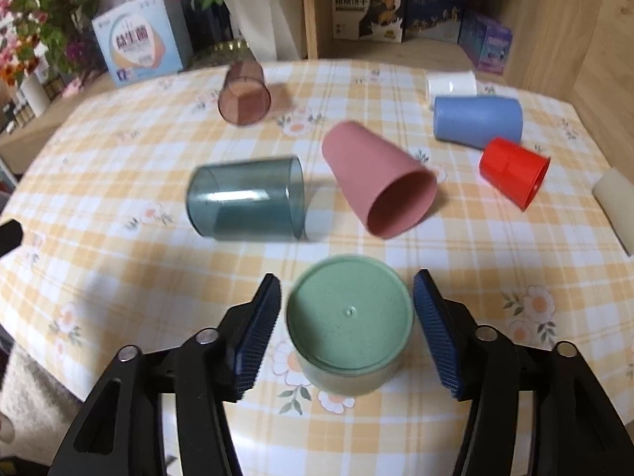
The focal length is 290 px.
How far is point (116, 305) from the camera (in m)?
0.202
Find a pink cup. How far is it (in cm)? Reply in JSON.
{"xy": [376, 180], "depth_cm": 20.8}
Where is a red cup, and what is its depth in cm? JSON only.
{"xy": [515, 169], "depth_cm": 24.8}
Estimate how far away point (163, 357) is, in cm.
6.6
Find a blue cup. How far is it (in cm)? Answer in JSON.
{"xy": [471, 121], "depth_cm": 29.4}
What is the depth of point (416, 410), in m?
0.164
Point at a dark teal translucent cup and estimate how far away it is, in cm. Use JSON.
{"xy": [255, 201], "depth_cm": 20.7}
